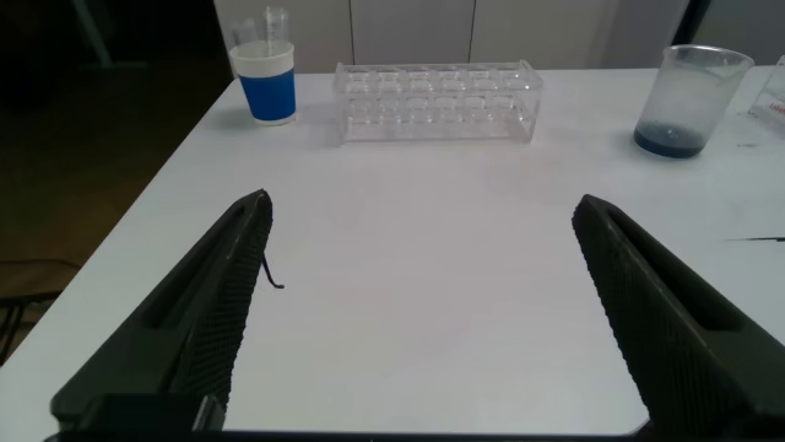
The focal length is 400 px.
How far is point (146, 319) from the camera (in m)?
0.07
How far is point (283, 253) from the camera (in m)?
0.35
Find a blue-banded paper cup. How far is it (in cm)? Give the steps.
Location: (265, 73)
Opposite edges: (261, 40), (263, 124)
Size in pixels = √((263 - 261)² + (124 - 40)²) = 84 px
Actual size ≈ 10.2 cm
Depth = focal length × actual size / size in pixels = 400 × 10.2 / 84 = 48.6 cm
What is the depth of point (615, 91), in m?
0.59
